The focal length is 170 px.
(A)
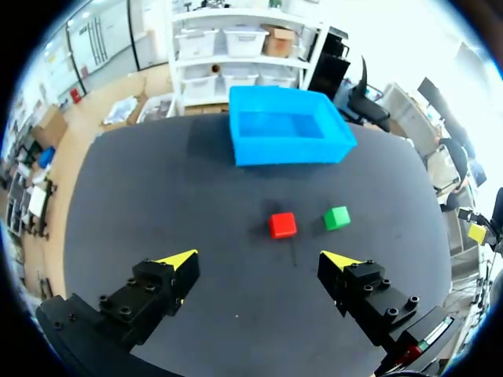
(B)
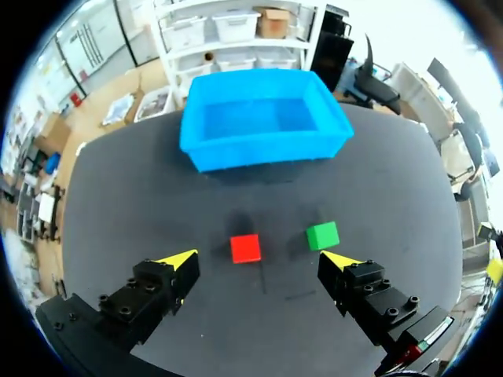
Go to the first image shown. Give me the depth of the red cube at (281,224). It's about 22.4 cm away.
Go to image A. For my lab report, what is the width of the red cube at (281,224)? Something like 3.7 cm.
